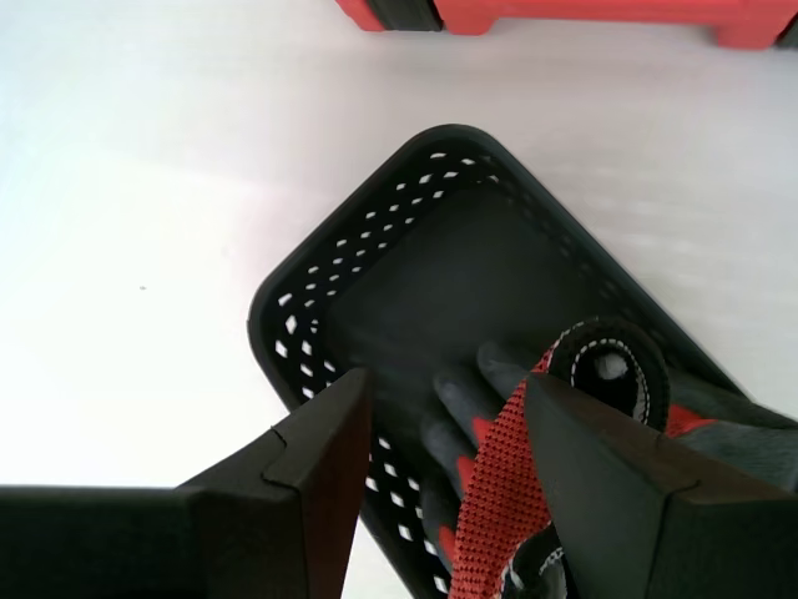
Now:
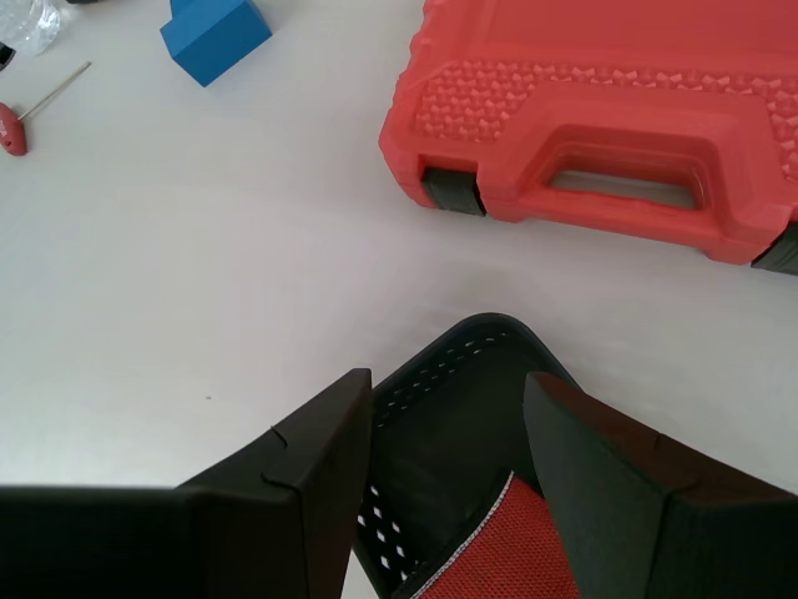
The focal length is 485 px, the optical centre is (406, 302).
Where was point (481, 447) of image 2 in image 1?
[451, 307]
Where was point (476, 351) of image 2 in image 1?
[438, 193]
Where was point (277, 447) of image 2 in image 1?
on the gripper
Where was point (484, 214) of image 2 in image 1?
[441, 27]
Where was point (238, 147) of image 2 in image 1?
out of view
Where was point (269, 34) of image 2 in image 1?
out of view
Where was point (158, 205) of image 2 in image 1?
[57, 74]
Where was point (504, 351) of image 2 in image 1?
[472, 191]
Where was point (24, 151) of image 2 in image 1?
out of view
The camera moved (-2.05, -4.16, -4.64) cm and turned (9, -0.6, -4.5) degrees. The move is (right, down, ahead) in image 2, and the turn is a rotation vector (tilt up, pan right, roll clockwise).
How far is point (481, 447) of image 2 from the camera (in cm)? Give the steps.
Same point in image 1: (451, 307)
Lens distortion: small
With the camera's turn undone = (451, 307) rotated by (-9, 0.6, 4.5) degrees = (453, 388)
Disparity in y = 388 - 447 = -59 px
Pixels from centre = 388 - 302 = 86 px
Depth = (focal length * move down - pixels from centre * move ahead) / disparity = (485 * (-4.16) - 86 * (-4.64)) / (-59) = (-2017.6 - (-399.04)) / (-59) = -1618.56 / (-59) = 27.4 cm
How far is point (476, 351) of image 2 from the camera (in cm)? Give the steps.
Same point in image 1: (438, 193)
Lens distortion: small
With the camera's turn undone = (438, 193) rotated by (-9, 0.6, 4.5) degrees = (448, 274)
Disparity in y = 274 - 351 = -77 px
Pixels from centre = 274 - 302 = -28 px
Depth = (focal length * move down - pixels from centre * move ahead) / disparity = (485 * (-4.16) - (-28) * (-4.64)) / (-77) = (-2017.6 - 129.92) / (-77) = -2147.52 / (-77) = 27.9 cm
